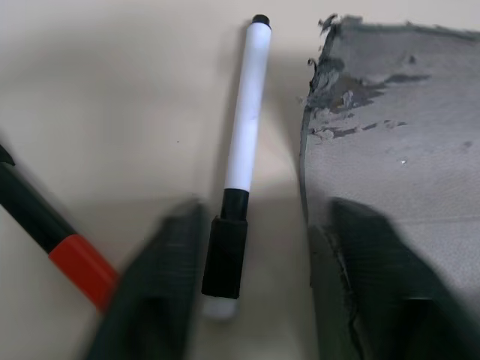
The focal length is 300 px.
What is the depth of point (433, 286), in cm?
6.3
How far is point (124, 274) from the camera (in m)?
0.07
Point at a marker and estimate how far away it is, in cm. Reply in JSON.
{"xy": [222, 275], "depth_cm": 9.5}
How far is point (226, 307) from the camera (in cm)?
9.4
